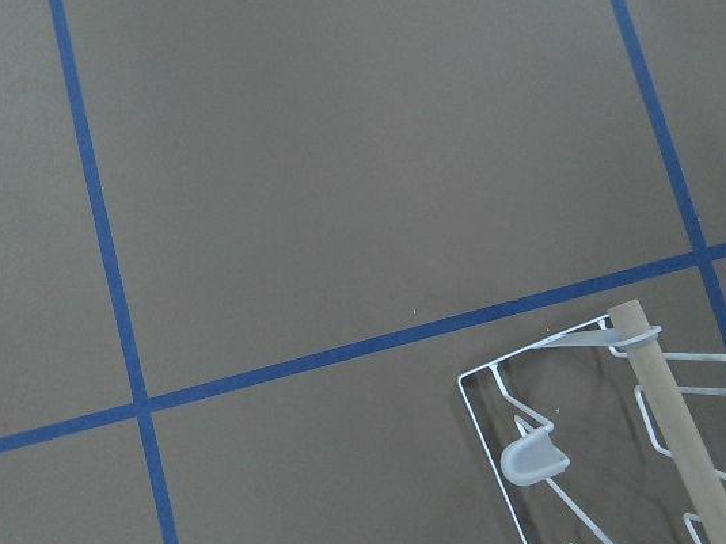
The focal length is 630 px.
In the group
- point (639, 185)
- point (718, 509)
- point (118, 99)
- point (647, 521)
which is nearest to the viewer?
point (718, 509)

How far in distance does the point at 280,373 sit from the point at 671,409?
0.263 meters

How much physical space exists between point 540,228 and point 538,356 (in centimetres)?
8.9

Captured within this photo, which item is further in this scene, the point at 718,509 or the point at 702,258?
the point at 702,258

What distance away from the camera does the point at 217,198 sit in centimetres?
46.1

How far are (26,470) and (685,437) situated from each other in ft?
1.385

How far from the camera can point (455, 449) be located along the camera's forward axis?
0.426m

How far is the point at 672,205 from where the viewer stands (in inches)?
17.12

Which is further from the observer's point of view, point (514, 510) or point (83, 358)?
point (83, 358)

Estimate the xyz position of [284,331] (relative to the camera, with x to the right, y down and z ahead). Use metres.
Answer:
(-0.055, 0.042, 0.445)

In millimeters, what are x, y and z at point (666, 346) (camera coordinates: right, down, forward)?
(208, 51, 424)

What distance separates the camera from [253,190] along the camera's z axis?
460mm

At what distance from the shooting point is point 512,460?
0.270 meters

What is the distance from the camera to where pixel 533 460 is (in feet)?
0.887

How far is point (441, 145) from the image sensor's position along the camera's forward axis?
0.453 m

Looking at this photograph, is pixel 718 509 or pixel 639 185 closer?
pixel 718 509

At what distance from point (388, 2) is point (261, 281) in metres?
0.227

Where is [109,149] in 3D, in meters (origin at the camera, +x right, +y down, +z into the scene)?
(-0.186, -0.090, 0.472)

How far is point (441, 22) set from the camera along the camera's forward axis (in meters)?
0.464

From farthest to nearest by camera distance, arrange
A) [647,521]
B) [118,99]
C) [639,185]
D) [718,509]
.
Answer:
[118,99] → [639,185] → [647,521] → [718,509]

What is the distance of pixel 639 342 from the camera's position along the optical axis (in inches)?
10.04

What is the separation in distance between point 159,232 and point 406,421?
22.2cm

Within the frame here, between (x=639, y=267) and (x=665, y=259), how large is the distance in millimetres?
19
